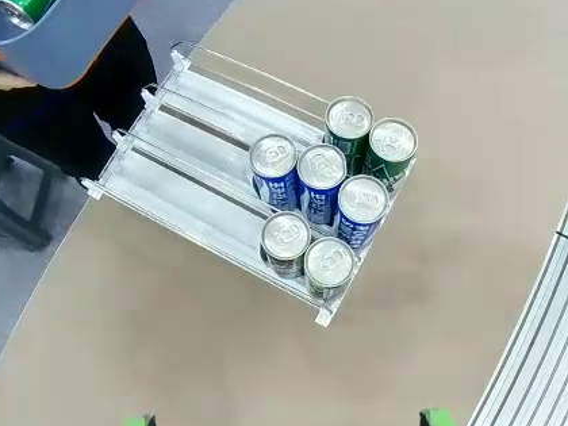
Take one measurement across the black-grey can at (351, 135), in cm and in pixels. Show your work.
True size ≈ 4.5 cm
Edges: (325, 135), (367, 135)
Size in the image = 367 − 325 = 42 px
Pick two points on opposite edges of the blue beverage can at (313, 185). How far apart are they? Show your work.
True size ≈ 3.9 cm
Edges: (300, 185), (338, 185)
Size in the image = 338 − 300 = 38 px
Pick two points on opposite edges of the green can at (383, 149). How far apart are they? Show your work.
True size ≈ 4.8 cm
Edges: (369, 142), (410, 163)
Size in the image = √((410 − 369)² + (163 − 142)²) = 46 px
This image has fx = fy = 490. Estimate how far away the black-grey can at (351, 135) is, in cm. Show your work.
Depth = focal length × true size / size in the image = 490 × 4.5 / 42 = 52.5 cm
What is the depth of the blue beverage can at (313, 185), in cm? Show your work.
Depth = focal length × true size / size in the image = 490 × 3.9 / 38 = 50.3 cm
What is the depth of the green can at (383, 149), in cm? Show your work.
Depth = focal length × true size / size in the image = 490 × 4.8 / 46 = 51.1 cm
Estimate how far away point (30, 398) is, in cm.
59.8
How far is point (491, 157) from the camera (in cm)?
63.5
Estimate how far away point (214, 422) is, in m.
0.59
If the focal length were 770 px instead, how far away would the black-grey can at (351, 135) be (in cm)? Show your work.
Depth = focal length × true size / size in the image = 770 × 4.5 / 42 = 82.5 cm
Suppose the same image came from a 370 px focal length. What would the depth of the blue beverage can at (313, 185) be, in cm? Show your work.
Depth = focal length × true size / size in the image = 370 × 3.9 / 38 = 38.0 cm
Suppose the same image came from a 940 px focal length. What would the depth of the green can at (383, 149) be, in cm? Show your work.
Depth = focal length × true size / size in the image = 940 × 4.8 / 46 = 98.1 cm
